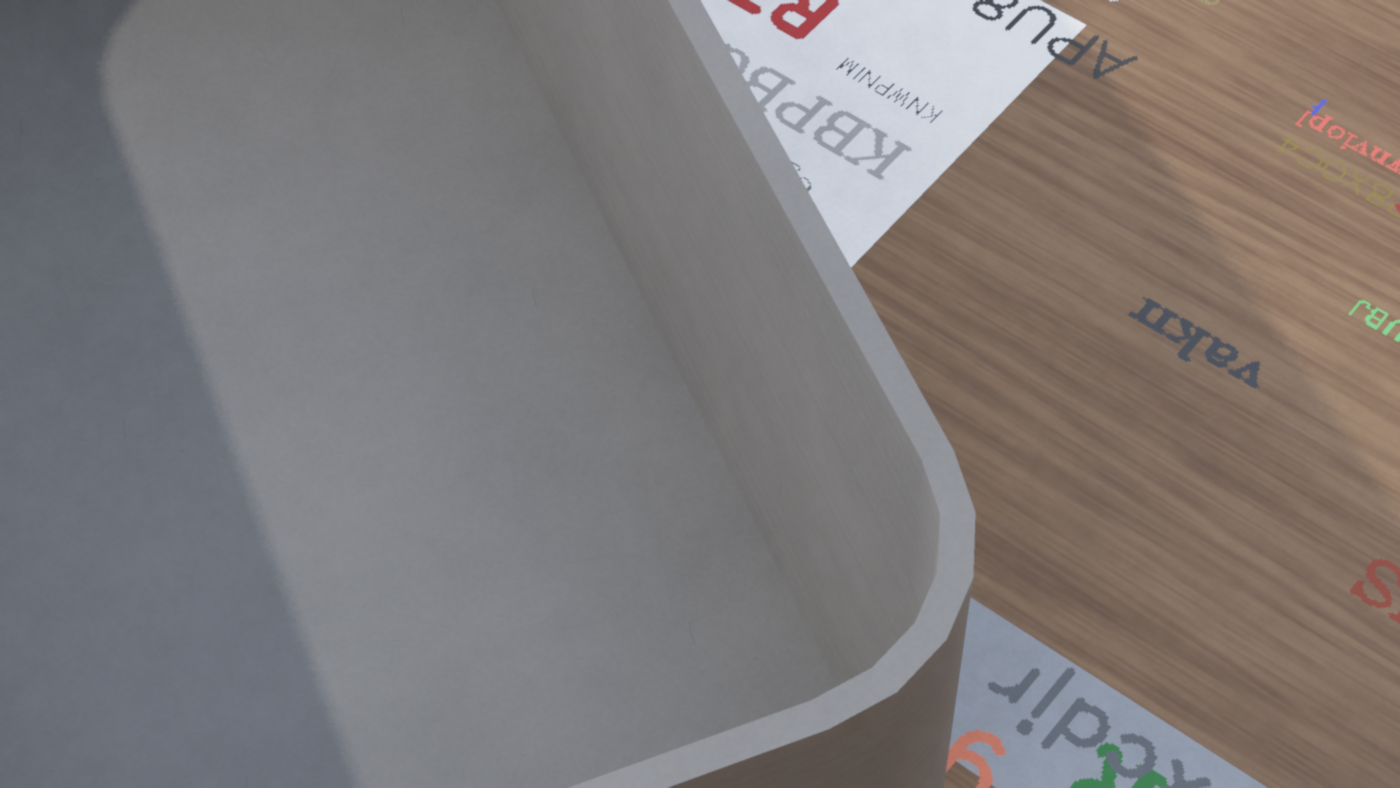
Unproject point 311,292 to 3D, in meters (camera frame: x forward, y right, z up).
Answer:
(0.463, -0.067, 0.017)

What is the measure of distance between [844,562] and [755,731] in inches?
3.05

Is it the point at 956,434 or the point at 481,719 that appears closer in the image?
the point at 481,719

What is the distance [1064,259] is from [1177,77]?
49 millimetres

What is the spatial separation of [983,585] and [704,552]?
0.04m

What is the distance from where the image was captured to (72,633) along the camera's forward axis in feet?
1.39

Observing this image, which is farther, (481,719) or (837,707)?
(481,719)

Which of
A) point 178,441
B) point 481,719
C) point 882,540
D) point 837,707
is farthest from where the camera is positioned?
point 178,441

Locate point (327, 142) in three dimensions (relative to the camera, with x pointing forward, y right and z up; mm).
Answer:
(484, -67, 45)

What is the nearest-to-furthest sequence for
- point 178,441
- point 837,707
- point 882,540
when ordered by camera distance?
point 837,707 < point 882,540 < point 178,441

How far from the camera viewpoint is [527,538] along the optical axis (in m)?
0.43

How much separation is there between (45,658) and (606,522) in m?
0.09

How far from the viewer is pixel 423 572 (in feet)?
1.41

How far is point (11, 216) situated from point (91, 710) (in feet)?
0.34

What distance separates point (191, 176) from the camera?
1.572ft

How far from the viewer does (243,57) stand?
0.50 m

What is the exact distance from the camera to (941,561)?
12.89 inches

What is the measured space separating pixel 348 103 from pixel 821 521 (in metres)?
0.14

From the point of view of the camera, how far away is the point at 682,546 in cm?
43.2

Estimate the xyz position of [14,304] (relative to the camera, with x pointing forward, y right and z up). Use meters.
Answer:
(0.462, -0.118, 0.015)

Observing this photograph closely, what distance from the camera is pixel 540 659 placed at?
0.42 metres

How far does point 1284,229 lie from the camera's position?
0.47 meters
